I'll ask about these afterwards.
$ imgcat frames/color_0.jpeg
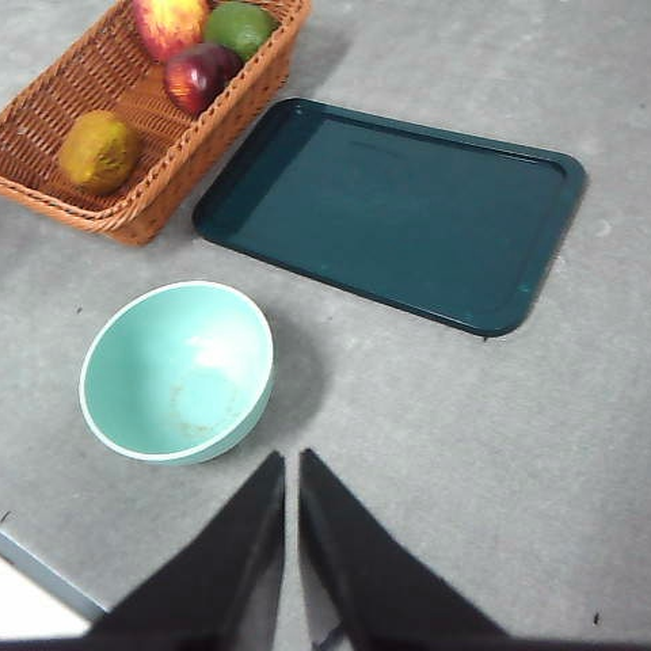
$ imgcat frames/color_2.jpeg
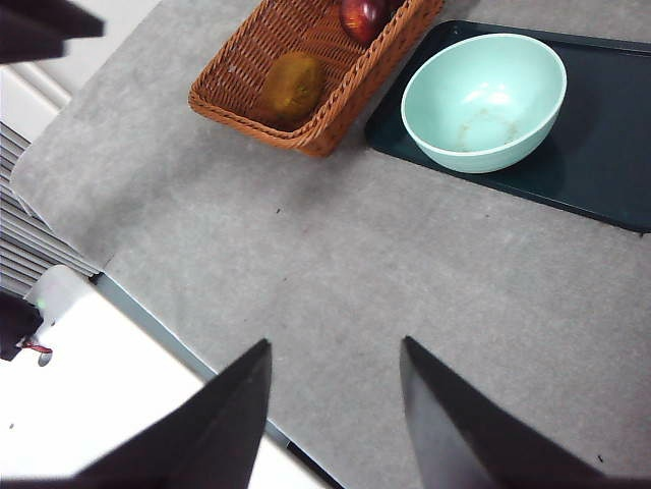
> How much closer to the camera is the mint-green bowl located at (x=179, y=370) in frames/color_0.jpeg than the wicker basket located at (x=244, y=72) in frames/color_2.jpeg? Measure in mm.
101 millimeters
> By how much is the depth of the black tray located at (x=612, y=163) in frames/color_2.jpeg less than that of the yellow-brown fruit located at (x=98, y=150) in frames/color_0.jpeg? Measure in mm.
141 millimeters
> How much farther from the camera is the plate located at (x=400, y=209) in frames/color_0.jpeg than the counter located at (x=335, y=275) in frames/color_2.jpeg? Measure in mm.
64 millimeters
